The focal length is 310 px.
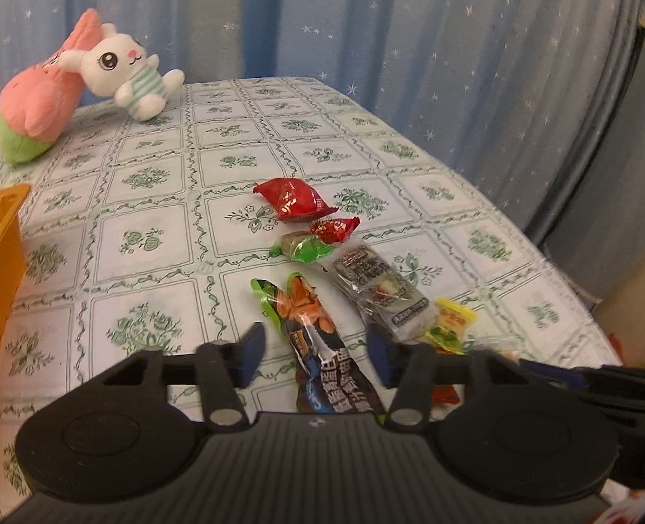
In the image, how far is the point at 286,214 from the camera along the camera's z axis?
234 millimetres

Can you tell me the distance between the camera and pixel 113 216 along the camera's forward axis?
22.9 cm

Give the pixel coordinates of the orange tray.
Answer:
(7, 240)

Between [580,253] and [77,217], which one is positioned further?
[580,253]

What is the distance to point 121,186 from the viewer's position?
0.258 meters

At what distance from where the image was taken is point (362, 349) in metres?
0.187

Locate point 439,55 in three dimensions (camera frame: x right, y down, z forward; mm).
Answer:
(298, -518, 609)

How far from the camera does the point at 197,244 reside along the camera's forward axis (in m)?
0.225

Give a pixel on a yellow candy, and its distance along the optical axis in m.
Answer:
(451,323), 0.194 m

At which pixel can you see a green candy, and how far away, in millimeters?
(307, 247), 211 millimeters

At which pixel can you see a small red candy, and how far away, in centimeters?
(335,230), 23.2 centimeters

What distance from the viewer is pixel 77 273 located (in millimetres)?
186

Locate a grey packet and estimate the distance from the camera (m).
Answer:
(378,281), 0.200 m

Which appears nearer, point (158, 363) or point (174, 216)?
point (158, 363)

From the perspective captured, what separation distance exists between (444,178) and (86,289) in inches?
15.33

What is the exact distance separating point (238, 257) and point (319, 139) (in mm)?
216

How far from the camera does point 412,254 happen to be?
0.252 meters

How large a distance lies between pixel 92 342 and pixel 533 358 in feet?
1.040

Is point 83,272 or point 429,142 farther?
point 429,142

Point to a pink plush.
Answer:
[36,108]

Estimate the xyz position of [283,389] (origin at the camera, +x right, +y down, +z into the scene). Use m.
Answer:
(-0.022, 0.072, 0.162)

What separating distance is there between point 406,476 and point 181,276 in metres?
0.198

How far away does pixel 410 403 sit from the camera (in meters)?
0.066
